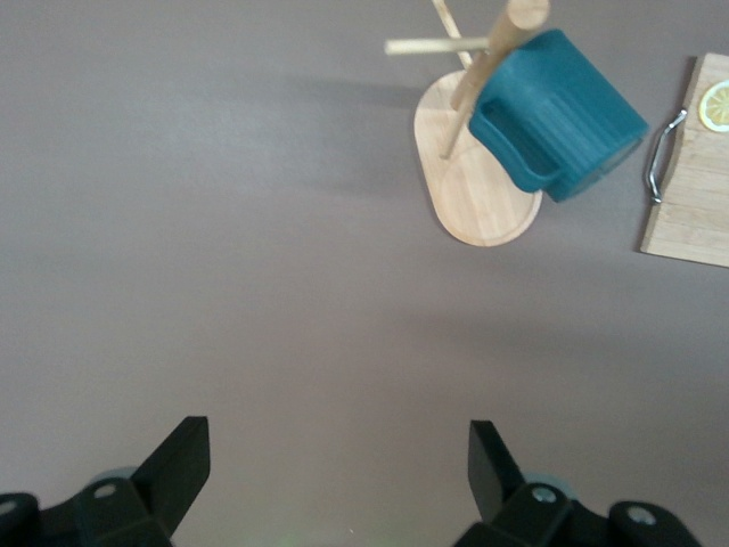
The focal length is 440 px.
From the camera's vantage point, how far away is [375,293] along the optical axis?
1.968ft

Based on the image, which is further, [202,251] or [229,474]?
[229,474]

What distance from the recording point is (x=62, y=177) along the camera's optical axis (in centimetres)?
59.0

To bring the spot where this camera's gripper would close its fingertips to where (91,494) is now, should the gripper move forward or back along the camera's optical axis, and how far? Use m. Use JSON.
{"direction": "back", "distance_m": 0.062}

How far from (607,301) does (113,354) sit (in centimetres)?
69.5

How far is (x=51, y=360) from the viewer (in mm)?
641

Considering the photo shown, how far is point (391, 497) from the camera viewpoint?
0.66 m

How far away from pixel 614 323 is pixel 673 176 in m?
0.20

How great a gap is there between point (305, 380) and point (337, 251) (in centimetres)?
19.1

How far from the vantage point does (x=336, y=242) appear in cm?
58.9

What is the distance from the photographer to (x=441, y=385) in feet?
2.03

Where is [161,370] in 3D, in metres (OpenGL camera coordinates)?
(-0.300, -0.134, -0.637)

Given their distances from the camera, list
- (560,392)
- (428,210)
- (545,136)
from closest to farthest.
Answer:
(545,136)
(428,210)
(560,392)

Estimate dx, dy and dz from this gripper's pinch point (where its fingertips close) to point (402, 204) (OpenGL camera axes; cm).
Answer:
(5.5, 15.8, -41.2)

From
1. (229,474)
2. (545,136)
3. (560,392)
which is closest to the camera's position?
(545,136)

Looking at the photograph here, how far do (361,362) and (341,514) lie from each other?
24.7 cm

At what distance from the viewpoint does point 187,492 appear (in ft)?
0.44

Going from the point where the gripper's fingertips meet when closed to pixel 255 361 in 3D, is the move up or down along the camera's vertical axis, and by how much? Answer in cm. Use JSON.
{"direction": "down", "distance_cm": 5.6}

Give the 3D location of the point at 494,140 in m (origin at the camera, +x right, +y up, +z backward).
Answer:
(0.086, 0.094, -0.300)

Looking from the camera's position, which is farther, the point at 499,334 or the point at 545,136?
the point at 499,334

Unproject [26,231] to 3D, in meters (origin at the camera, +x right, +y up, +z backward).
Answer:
(-0.473, 0.064, -0.606)

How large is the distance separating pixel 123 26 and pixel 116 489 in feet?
2.06

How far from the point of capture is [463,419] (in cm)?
62.8

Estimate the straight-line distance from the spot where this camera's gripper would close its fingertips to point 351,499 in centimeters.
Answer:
56.6

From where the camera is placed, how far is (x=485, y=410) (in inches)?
24.55

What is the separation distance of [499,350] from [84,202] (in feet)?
1.97
